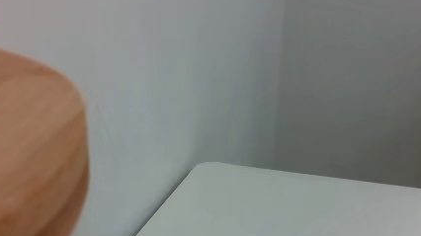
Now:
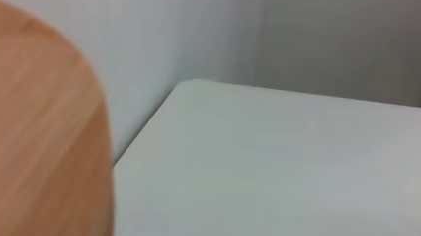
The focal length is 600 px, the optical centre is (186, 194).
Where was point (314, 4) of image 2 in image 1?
[329, 94]
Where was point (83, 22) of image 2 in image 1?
[105, 108]
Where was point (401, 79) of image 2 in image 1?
[417, 164]
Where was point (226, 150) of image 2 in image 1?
[239, 227]
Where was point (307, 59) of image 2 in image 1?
[324, 145]
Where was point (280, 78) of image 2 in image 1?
[298, 163]
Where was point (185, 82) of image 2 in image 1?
[202, 164]
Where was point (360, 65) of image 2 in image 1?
[375, 151]
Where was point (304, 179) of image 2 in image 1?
out of view
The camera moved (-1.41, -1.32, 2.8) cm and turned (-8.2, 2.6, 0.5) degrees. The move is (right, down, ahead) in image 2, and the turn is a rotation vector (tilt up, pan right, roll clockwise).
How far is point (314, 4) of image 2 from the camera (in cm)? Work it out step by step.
In image 1: (329, 94)
Lens distortion: small
Corrected for the turn = (329, 94) rotated by (8.2, -2.6, -0.5) degrees = (304, 3)
Parallax in x = 304 − 314 = -10 px
Pixels from centre = 304 − 186 = 118 px
Depth = (focal length × move right − pixels from centre × move ahead) ÷ parallax = (600 × (-1.41) − 118 × 2.8) ÷ (-10) = (-846 − 330.4) ÷ (-10) = -1176.4 ÷ (-10) = 117.6 cm
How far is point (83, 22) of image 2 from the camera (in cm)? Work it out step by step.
In image 1: (105, 108)
Lens distortion: small
Corrected for the turn = (105, 108) rotated by (8.2, -2.6, -0.5) degrees = (73, 18)
Parallax in x = 73 − 83 = -10 px
Pixels from centre = 73 − 186 = -113 px
Depth = (focal length × move right − pixels from centre × move ahead) ÷ parallax = (600 × (-1.41) − (-113) × 2.8) ÷ (-10) = (-846 − (-316.4)) ÷ (-10) = -529.6 ÷ (-10) = 53.0 cm
